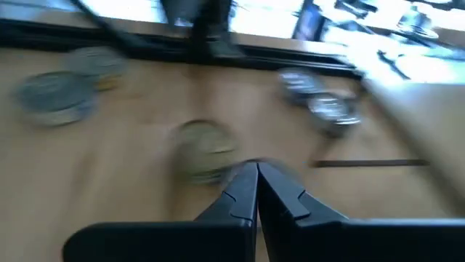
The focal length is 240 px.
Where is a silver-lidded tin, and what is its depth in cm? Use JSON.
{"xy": [97, 62], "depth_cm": 37.5}
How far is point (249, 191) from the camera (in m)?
0.076
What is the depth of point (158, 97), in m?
0.390
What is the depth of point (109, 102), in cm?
36.1
